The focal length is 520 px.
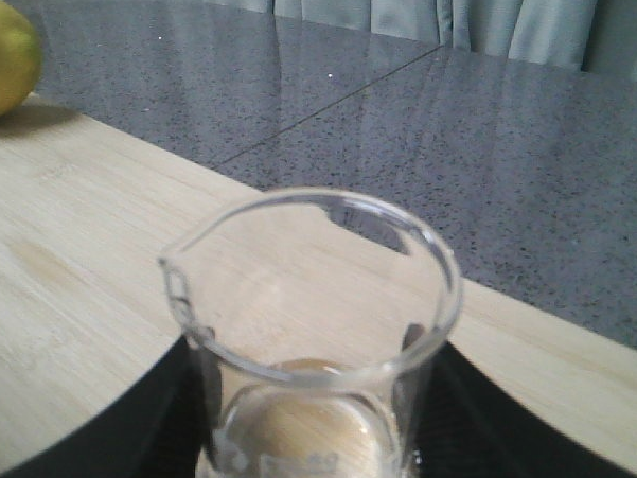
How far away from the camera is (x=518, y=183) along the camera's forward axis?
0.267m

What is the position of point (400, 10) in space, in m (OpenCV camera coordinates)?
(0.077, -0.217, 0.489)

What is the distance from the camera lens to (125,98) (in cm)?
35.9

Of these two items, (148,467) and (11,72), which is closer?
(148,467)

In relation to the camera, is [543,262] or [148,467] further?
[543,262]

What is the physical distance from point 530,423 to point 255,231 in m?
0.055

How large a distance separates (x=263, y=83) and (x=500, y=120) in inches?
6.81

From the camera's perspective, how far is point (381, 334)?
106 millimetres

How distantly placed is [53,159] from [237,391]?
20.3cm

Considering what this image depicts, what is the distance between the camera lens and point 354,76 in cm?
40.5

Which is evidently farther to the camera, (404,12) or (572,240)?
(404,12)

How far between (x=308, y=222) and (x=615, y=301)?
0.145 m

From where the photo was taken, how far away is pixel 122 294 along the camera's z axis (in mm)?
167

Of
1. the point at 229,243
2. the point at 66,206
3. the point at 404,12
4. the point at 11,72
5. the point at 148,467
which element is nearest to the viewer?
the point at 148,467

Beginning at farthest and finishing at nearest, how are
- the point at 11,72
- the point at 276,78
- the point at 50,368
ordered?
the point at 276,78, the point at 11,72, the point at 50,368

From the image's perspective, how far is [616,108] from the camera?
0.355 meters

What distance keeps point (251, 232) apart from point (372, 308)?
1.21 inches

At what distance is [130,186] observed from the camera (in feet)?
0.735

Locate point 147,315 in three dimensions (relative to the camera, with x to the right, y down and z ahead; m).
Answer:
(-0.052, 0.023, 0.159)

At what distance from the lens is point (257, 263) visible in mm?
100

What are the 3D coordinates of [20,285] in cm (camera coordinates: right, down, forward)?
(-9.7, 1.5, 16.9)

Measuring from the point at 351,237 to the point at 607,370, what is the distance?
87 millimetres

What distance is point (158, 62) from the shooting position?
42.7 centimetres
